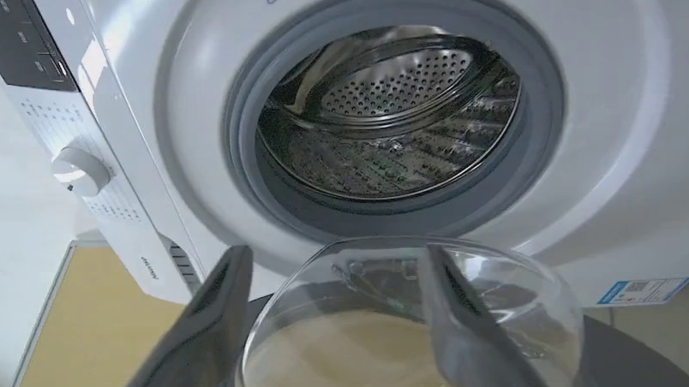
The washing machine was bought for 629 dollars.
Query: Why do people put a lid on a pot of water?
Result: A lid keeps the heat in, so the water boils faster.
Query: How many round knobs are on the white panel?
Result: There is one round knob on the panel.
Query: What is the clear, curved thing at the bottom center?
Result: It is the clear door of a front-loading washing machine.
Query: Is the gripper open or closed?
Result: It is open.
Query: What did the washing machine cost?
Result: The washing machine cost 629 dollars.
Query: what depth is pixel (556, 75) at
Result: about 0.386m
